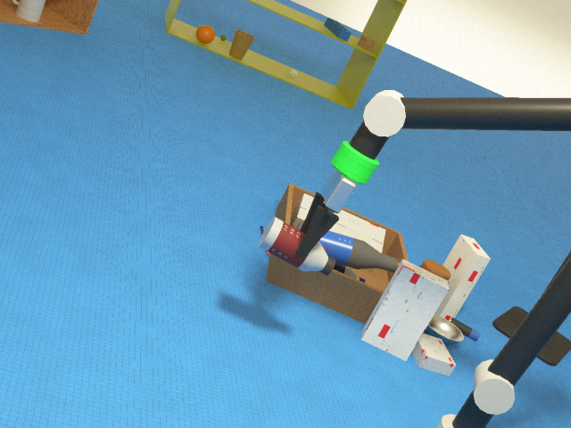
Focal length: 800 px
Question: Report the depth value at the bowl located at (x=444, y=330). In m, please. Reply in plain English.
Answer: I'd say 1.70 m.

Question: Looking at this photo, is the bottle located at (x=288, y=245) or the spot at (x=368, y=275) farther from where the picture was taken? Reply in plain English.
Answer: The spot at (x=368, y=275) is further away.

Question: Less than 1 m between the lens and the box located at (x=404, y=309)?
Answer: No.

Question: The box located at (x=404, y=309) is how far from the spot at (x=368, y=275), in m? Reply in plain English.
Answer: Around 0.33 m, point to point.

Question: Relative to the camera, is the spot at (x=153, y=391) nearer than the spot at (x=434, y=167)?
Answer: Yes.

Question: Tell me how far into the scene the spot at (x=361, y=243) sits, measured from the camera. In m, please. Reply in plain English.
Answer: 1.61 m.

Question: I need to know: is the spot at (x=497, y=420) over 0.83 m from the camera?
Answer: Yes.

